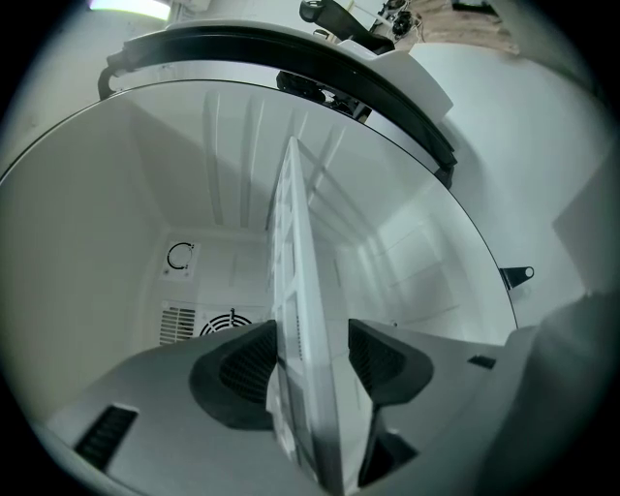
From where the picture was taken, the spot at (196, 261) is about 18.4 centimetres away.
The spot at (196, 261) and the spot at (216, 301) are 7.0 centimetres apart.
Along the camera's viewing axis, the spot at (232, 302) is 17.6 centimetres out.
